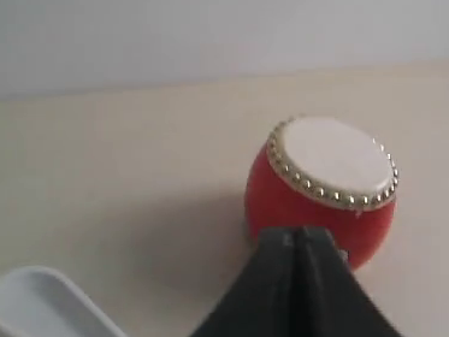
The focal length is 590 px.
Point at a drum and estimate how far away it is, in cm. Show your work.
Pixel: (323, 184)
Edge pixels: (252, 168), (395, 208)
Size in the image = √((395 − 252)² + (208 − 168)²) = 148 px
Actual size ≈ 13.2 cm
Depth = focal length × actual size / size in the image = 590 × 13.2 / 148 = 52.6 cm
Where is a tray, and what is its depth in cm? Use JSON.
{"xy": [45, 302], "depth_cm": 45.0}
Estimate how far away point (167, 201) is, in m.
0.575
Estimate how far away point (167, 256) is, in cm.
51.8
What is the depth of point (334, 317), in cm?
8.3
